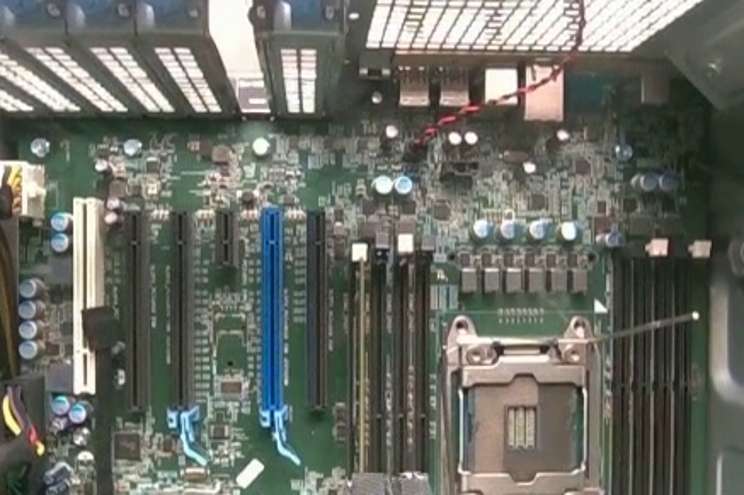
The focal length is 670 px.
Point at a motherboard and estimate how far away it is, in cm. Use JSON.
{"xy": [283, 317], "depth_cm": 31.2}
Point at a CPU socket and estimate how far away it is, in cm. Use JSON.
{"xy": [521, 403], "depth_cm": 31.7}
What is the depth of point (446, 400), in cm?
31.3
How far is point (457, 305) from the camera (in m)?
0.318
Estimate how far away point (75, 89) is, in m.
0.263
